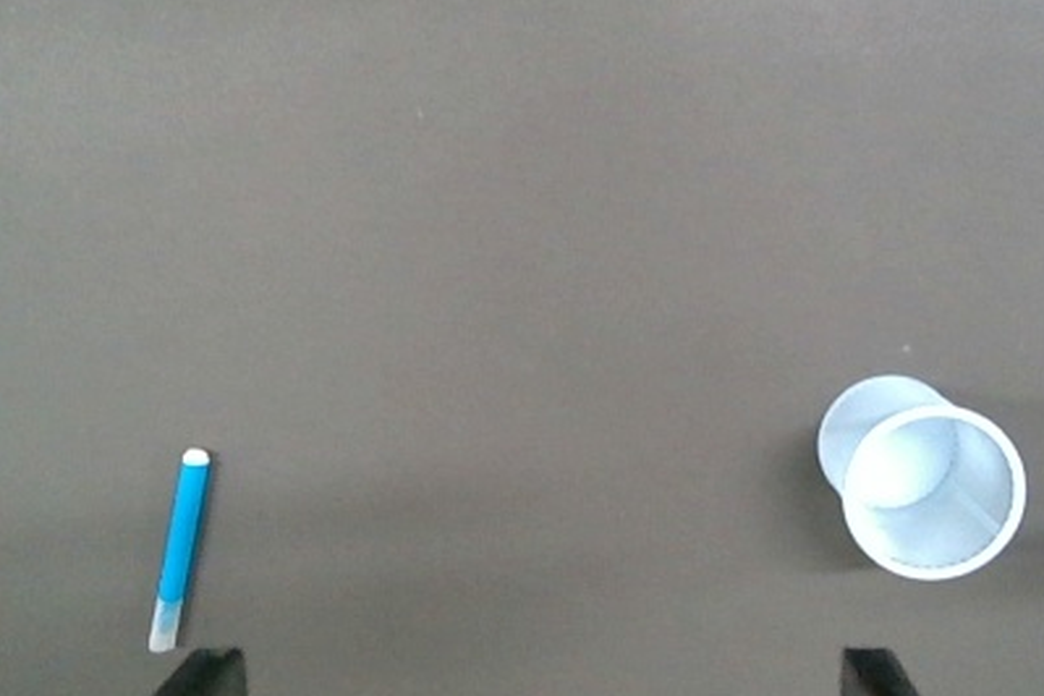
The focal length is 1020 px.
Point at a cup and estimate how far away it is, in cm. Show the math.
Position in the image: (930, 480)
Opposite edges: (821, 427), (1011, 537)
Size in the image = sqrt((1011 - 821)**2 + (537 - 427)**2) = 220 px
Physical size ~ 12.3 cm
Distance from the camera = focal length * physical size / size in the image = 1020 * 12.3 / 220 = 57.0 cm
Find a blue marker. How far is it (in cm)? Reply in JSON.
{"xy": [197, 467], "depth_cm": 61.0}
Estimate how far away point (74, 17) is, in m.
0.57
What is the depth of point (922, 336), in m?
0.58
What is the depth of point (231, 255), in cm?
59.4
